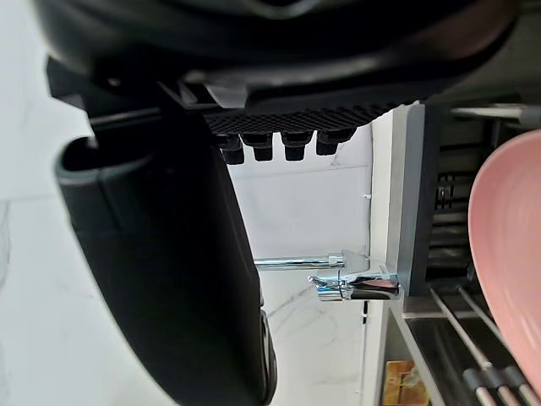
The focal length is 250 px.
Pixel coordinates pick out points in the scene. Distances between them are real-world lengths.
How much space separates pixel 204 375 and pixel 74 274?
643 mm

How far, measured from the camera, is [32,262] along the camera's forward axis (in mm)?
549

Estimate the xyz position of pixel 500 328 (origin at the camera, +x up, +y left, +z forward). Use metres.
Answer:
(-0.100, -0.186, 0.209)

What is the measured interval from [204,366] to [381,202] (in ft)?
1.334

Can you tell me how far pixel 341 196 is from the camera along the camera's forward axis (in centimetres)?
44.2

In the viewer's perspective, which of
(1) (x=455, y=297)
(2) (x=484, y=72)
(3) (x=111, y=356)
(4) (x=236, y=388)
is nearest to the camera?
(4) (x=236, y=388)

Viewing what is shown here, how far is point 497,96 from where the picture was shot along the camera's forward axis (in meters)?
0.202

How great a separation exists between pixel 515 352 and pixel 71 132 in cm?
65.9

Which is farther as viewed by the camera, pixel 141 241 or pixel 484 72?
pixel 484 72

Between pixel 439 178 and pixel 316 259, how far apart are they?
0.273 m

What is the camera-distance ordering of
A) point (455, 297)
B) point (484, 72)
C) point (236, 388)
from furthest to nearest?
point (455, 297) > point (484, 72) > point (236, 388)

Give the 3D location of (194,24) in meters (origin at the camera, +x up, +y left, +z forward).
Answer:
(0.029, 0.013, 0.041)

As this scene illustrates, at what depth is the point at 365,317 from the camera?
51.4 cm

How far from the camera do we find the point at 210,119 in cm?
6.5

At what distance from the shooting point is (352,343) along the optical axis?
54.7 cm

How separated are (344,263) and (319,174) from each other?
17.1cm

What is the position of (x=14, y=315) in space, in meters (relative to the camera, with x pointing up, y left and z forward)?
(-0.256, 0.613, 0.597)

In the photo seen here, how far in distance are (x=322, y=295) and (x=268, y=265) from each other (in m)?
0.144

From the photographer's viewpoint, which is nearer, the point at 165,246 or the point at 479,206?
the point at 165,246

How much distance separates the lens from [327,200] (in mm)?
447

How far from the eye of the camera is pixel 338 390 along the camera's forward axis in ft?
1.959

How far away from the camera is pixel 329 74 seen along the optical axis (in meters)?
0.050

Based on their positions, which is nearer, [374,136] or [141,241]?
[141,241]
